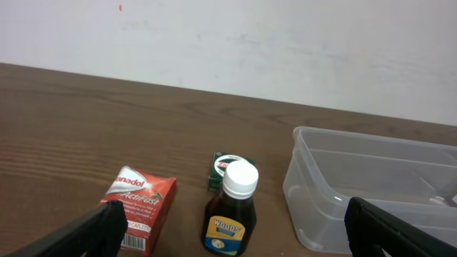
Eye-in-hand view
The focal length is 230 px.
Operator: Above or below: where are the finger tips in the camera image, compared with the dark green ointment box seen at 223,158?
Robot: below
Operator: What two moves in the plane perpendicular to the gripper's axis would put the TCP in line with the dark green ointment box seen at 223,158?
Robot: left 0.011 m, then down 0.118 m
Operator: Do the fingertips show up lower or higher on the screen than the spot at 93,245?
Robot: higher
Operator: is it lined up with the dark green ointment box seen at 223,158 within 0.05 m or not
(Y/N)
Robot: N
